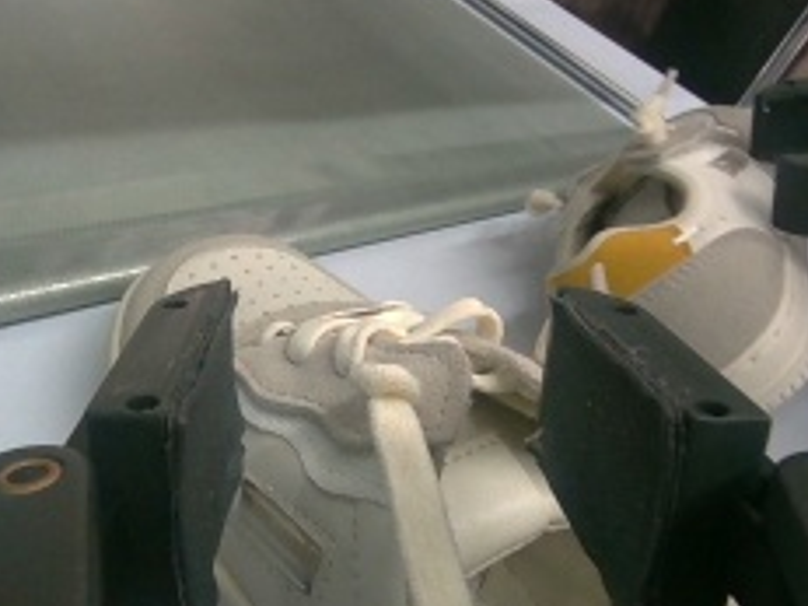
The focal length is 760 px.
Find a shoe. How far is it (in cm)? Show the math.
Location: (669, 243)
Opposite edges: (608, 162), (794, 391)
Size in the image = √((794 − 608)² + (391 − 162)²) = 295 px
Actual size ≈ 8.7 cm
Depth = focal length × actual size / size in the image = 760 × 8.7 / 295 = 22.4 cm
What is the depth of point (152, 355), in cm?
8.5
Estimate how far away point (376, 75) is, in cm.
37.8
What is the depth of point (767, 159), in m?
0.26
